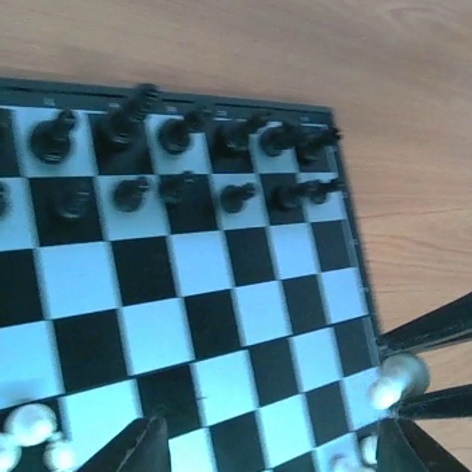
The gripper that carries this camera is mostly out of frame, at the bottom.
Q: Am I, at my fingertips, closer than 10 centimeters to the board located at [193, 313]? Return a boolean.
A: false
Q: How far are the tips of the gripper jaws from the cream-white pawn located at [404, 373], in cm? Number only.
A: 7.7
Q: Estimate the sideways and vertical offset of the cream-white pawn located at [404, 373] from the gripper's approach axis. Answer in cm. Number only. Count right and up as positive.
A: (4.0, -2.8)
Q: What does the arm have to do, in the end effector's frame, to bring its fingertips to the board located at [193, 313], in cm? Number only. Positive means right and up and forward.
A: (-4.0, -6.2, 15.5)
